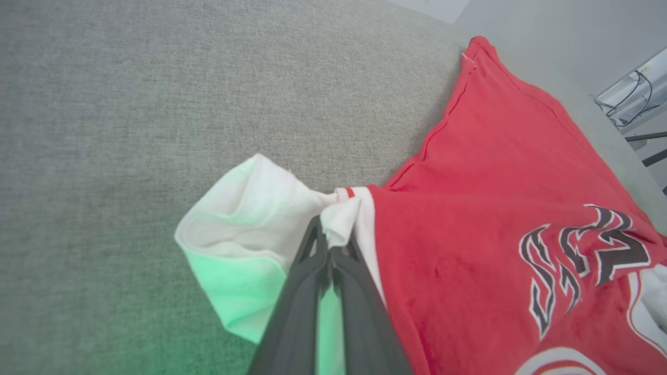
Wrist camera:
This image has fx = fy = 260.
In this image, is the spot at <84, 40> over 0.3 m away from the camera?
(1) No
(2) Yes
1
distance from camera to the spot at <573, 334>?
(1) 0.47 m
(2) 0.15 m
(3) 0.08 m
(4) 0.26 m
2
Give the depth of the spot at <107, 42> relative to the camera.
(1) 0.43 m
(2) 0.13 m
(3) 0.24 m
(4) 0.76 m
2
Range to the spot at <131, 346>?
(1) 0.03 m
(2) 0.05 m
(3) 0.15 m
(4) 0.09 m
4
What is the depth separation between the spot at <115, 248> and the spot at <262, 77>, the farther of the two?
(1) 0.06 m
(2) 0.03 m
1
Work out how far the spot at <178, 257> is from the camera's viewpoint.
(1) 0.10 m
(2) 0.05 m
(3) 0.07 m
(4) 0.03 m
1
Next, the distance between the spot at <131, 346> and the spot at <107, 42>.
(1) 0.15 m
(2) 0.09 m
1
